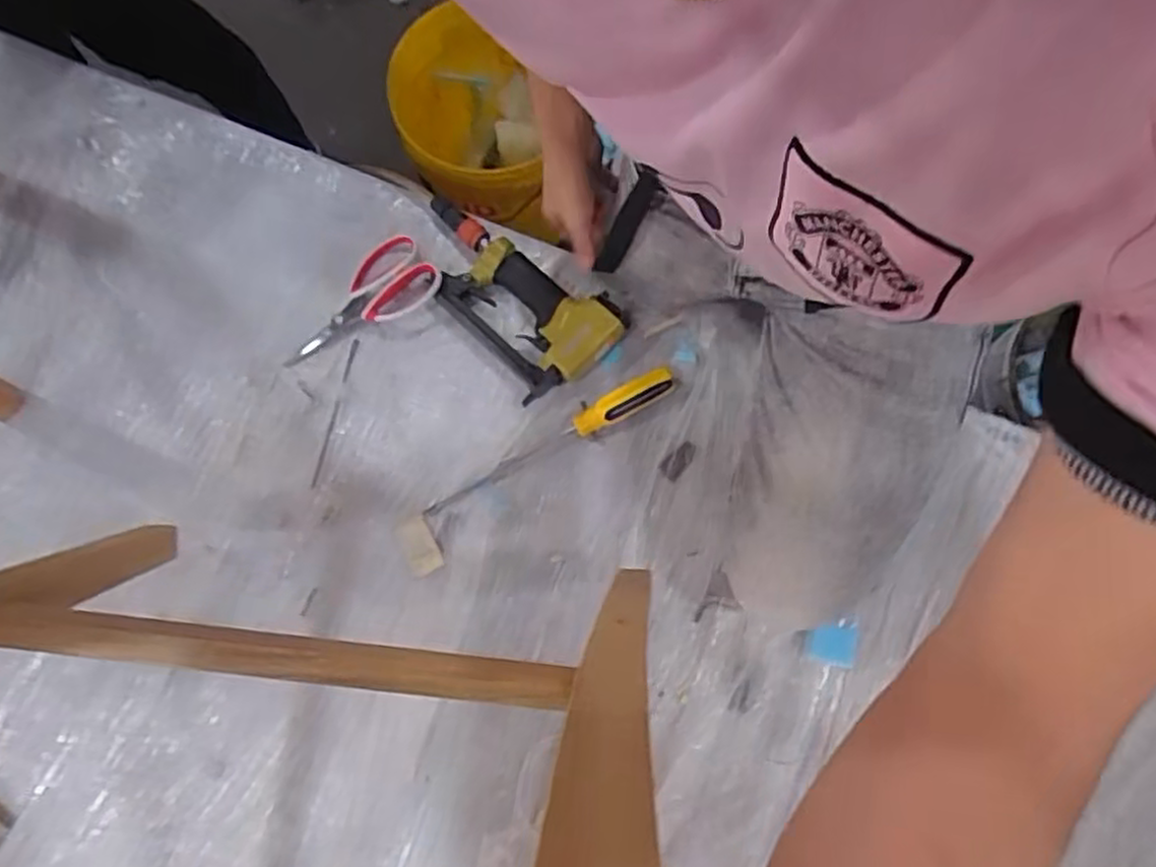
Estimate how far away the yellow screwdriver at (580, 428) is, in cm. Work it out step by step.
Edge pixels: (424, 509), (676, 375)
True span parallel to the image plane ≈ 29.4 cm
Span in the image = √((676 - 424)² + (509 - 375)²) = 285 px
Focal length ≈ 770 px
Depth = focal length × true span / span in the image = 770 × 29.4 / 285 = 79.4 cm
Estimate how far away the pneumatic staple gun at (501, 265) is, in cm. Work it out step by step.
Edge pixels: (434, 196), (581, 375)
True span parallel to the image plane ≈ 25.0 cm
Span in the image = √((581 - 434)² + (375 - 196)²) = 232 px
Depth = focal length × true span / span in the image = 770 × 25.0 / 232 = 83.0 cm
